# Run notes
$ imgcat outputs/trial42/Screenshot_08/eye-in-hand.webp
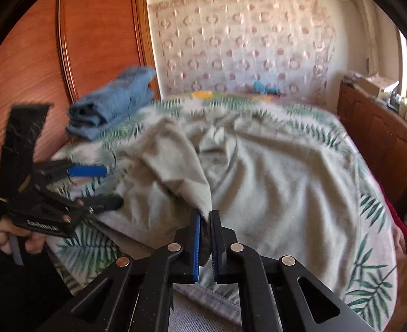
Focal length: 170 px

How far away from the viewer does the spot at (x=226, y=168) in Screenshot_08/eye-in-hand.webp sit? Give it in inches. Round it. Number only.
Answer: 8
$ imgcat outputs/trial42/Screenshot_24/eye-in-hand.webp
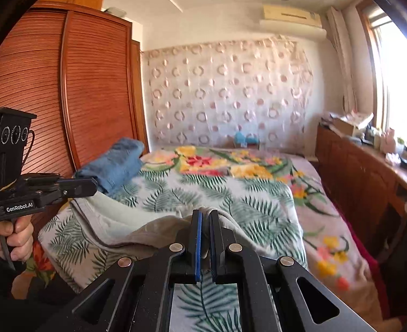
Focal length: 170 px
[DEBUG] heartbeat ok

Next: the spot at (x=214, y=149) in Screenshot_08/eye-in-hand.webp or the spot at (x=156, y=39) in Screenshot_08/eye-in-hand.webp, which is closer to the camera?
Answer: spot at (x=214, y=149) in Screenshot_08/eye-in-hand.webp
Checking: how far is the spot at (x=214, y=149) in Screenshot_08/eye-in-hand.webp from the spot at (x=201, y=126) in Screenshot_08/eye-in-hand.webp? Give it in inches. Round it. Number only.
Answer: 3
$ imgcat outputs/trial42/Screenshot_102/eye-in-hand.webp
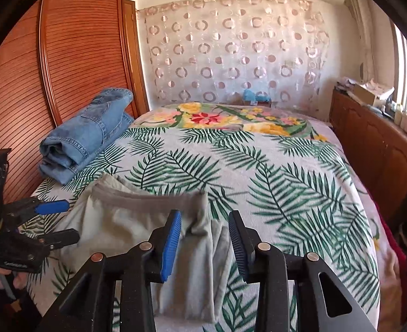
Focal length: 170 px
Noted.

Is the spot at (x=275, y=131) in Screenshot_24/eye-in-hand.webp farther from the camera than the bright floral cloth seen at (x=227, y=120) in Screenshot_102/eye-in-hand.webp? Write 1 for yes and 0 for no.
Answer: 1
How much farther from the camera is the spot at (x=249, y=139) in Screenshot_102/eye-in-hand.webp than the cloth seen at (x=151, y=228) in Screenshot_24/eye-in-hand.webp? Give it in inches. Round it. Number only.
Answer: 8
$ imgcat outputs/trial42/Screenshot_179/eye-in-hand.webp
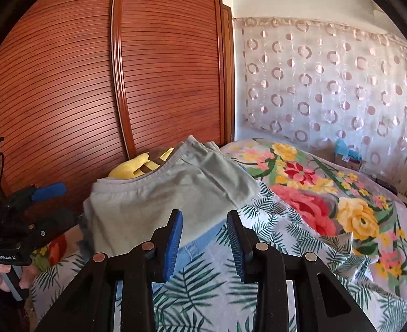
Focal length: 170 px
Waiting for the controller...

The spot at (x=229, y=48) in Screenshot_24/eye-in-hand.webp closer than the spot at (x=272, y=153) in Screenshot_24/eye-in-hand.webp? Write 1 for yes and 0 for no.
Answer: 0
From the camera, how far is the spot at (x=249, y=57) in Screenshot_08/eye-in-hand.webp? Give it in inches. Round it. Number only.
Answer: 63
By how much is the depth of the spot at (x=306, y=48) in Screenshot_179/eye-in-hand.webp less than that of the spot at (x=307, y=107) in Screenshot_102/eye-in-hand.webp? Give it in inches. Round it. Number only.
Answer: 18
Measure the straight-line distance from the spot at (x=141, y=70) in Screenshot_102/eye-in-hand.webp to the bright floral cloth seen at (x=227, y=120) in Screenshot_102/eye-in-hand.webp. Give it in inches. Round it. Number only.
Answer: 64
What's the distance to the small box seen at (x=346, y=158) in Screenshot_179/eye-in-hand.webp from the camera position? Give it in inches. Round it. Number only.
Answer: 45
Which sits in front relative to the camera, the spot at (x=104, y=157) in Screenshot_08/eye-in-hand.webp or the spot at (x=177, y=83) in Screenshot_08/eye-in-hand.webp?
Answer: spot at (x=104, y=157) in Screenshot_08/eye-in-hand.webp
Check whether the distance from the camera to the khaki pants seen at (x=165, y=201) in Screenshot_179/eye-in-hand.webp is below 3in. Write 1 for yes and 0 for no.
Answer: 0
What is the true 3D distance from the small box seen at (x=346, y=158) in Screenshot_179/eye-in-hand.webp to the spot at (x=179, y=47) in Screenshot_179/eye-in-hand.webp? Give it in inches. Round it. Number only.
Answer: 64
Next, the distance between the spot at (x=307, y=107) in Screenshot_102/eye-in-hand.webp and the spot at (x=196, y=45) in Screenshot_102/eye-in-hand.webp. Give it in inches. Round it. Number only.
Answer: 58
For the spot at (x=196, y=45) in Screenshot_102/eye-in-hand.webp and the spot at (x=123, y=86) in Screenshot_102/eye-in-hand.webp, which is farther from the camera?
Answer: spot at (x=196, y=45) in Screenshot_102/eye-in-hand.webp
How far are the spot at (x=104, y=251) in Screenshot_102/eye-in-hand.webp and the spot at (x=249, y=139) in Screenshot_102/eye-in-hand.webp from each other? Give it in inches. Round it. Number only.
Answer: 12
